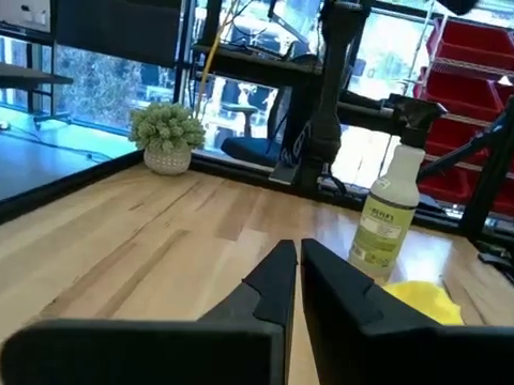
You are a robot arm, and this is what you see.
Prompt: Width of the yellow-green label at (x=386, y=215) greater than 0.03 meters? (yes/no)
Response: Yes.

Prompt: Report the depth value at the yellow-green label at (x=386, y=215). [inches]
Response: 18.2 inches.

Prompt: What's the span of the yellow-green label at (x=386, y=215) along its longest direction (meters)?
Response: 0.089 meters.

